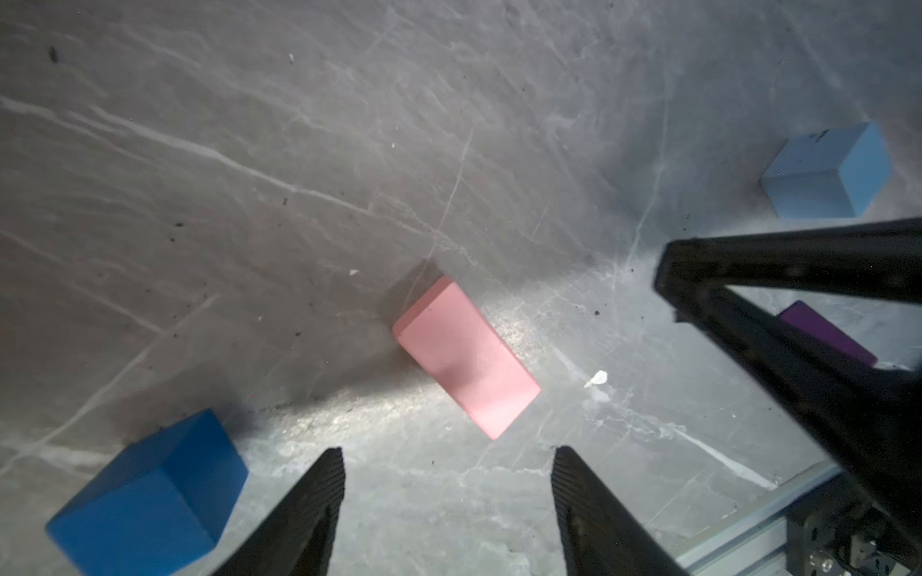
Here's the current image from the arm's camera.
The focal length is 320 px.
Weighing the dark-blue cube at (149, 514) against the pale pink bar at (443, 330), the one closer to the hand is the pale pink bar.
